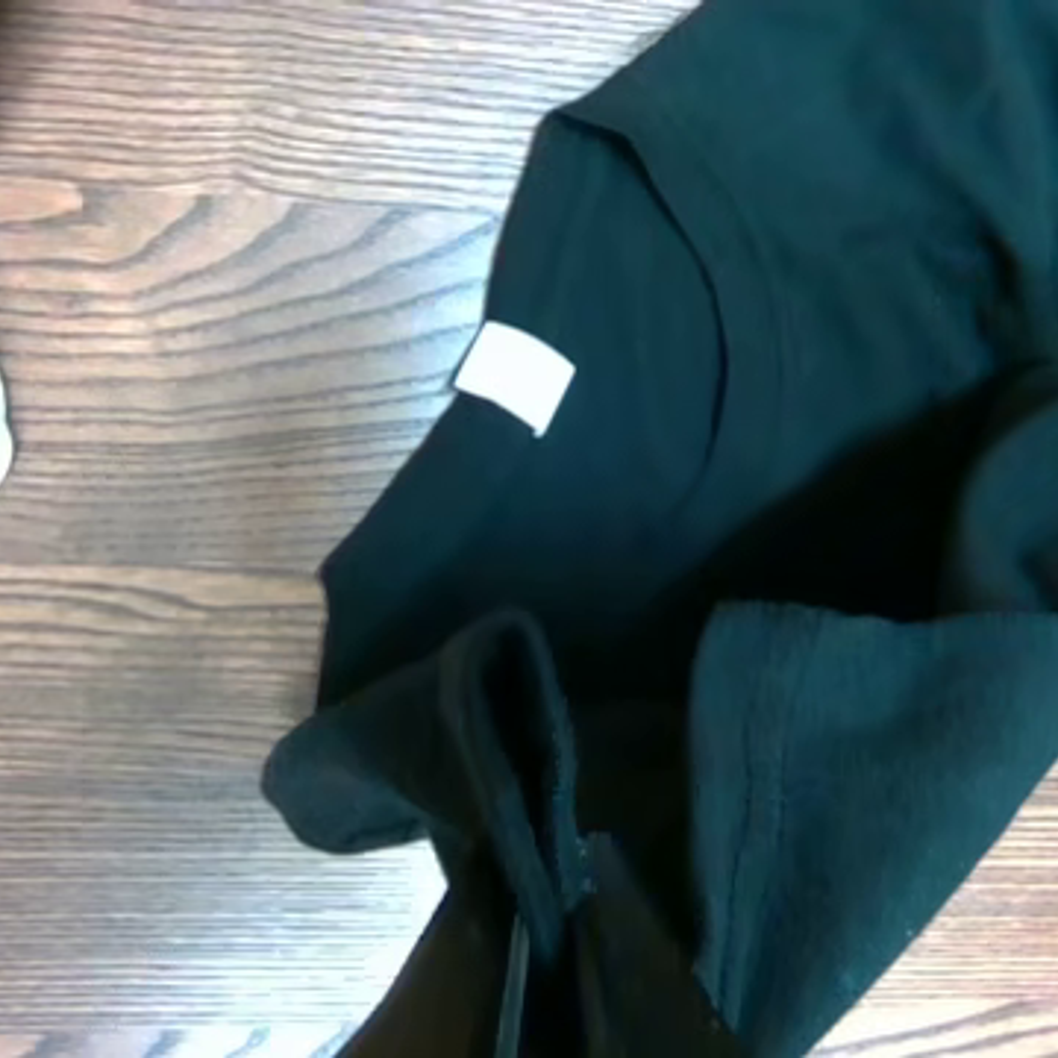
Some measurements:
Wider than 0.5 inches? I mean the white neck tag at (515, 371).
Yes.
